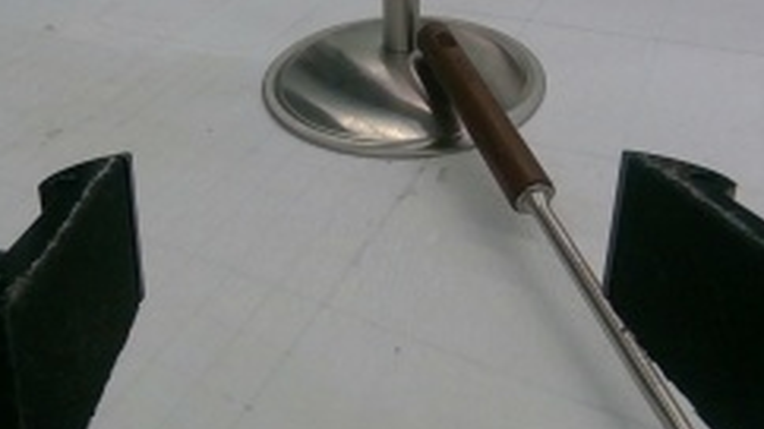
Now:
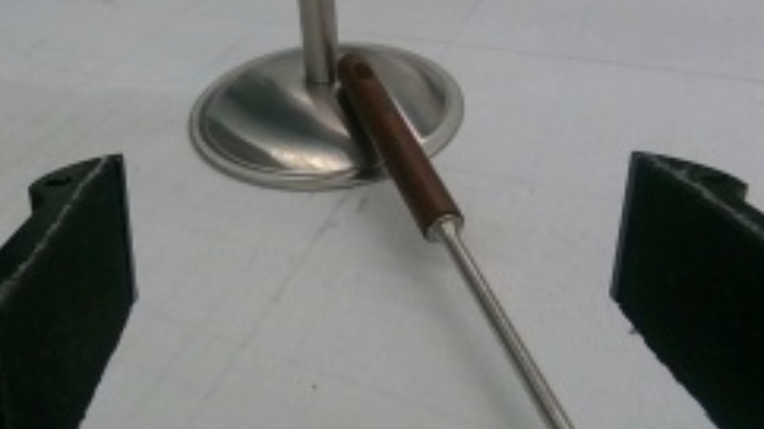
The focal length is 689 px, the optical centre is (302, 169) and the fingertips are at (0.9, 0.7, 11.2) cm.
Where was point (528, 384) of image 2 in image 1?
[627, 358]
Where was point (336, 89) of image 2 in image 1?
[414, 59]
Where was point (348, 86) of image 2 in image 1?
[430, 54]
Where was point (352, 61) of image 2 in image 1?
[433, 30]
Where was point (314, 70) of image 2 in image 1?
[393, 39]
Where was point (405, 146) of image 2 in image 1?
[491, 115]
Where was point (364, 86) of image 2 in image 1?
[448, 54]
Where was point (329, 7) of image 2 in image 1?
out of view
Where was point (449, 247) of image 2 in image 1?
[540, 218]
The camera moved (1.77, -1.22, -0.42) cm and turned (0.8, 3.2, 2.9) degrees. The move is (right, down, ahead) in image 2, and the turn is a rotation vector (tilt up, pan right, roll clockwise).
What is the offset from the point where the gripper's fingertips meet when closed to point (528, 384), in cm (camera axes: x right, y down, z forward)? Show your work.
Match in image 1: (627, 358)
Lens distortion: small
Corrected for the turn = (627, 358) rotated by (-0.8, -3.2, -2.9) degrees = (591, 348)
Disparity in x = 591 - 528 = 63 px
Pixels from centre = 591 - 302 = 289 px
Depth = (focal length · move right - pixels from centre · move ahead) / disparity = (689 · 1.77 - 289 · (-0.42)) / 63 = (1219.53 - (-121.38)) / 63 = 1340.91 / 63 = 21.3 cm
Right of the camera = (x - centre x) · depth / focal length = (528 - 302) · 21.3 / 689 = 7.0 cm
Down from the camera = (y - centre y) · depth / focal length = (384 - 169) · 21.3 / 689 = 6.6 cm
Offset = (right, down, depth) - fingertips = (7.0, 6.6, 21.3) - (0.9, 0.7, 11.2) = (6.1, 5.9, 10.1) cm
Between the fingers? no
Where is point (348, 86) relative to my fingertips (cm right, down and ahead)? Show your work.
Match in image 1: (430, 54)
Lens distortion: small
Corrected for the turn = (430, 54) rotated by (-0.8, -3.2, -2.9) degrees = (385, 60)
Disparity in x = 385 - 348 = 37 px
Pixels from centre = 385 - 302 = 83 px
Depth = (focal length · move right - pixels from centre · move ahead) / disparity = (689 · 1.77 - 83 · (-0.42)) / 37 = (1219.53 - (-34.86)) / 37 = 1254.39 / 37 = 33.9 cm
Right of the camera = (x - centre x) · depth / focal length = (348 - 302) · 33.9 / 689 = 2.3 cm
Down from the camera = (y - centre y) · depth / focal length = (86 - 169) · 33.9 / 689 = -4.1 cm
Offset = (right, down, depth) - fingertips = (2.3, -4.1, 33.9) - (0.9, 0.7, 11.2) = (1.4, -4.8, 22.7) cm
Between the fingers? no
